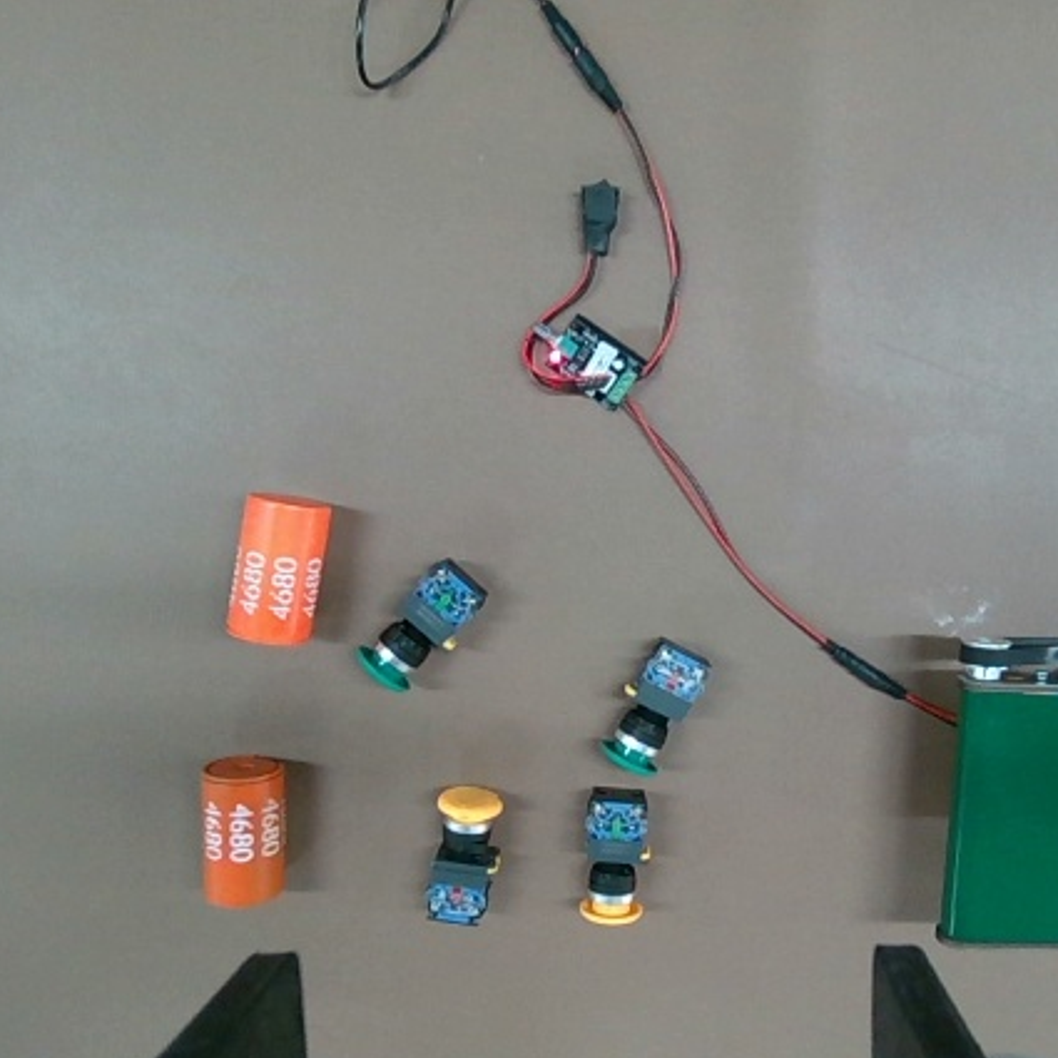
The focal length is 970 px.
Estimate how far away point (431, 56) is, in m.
0.533
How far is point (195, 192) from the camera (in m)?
0.539
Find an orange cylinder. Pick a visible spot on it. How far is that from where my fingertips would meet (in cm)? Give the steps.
Where the fingertips would meet: pixel (594, 970), depth ≈ 16.4 cm
Orange cylinder: pixel (285, 531), depth ≈ 53.3 cm
Forward = object depth − fingertip depth = 53.3 − 16.4 = 36.9 cm
Right of the fingertips ≈ -19.5 cm
Down from the fingertips ≈ -10.3 cm
Distance = √(forward² + right² + down²) = √(36.9² + (-19.5)² + (-10.3)²) = 43.0 cm
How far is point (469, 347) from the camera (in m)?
0.560
